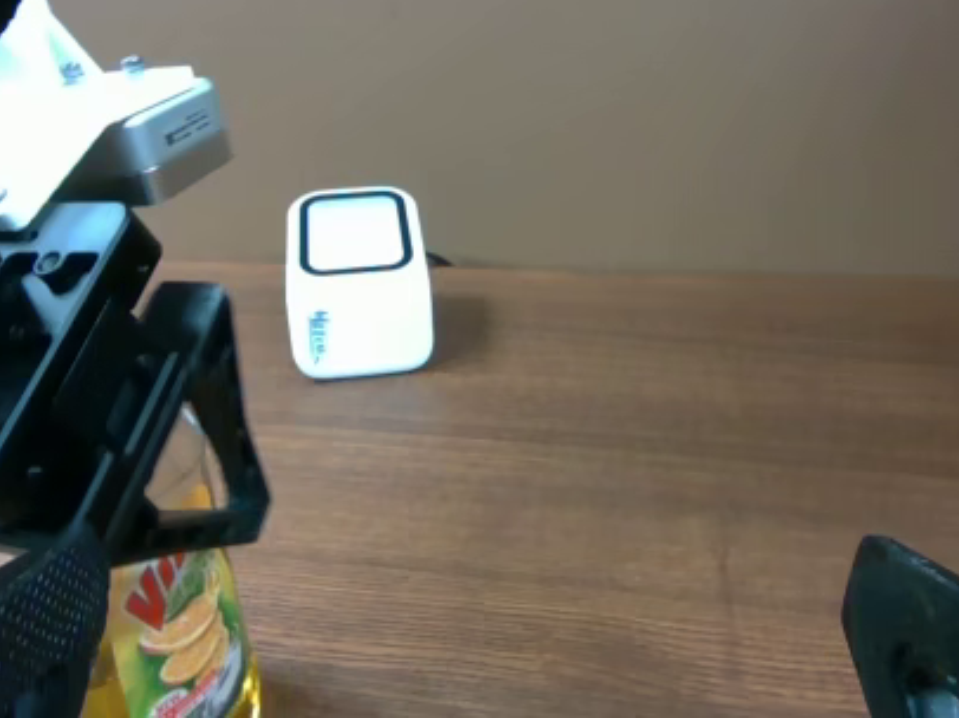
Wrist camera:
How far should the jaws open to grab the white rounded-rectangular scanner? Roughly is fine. 9 centimetres
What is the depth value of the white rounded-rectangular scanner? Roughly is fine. 50 centimetres
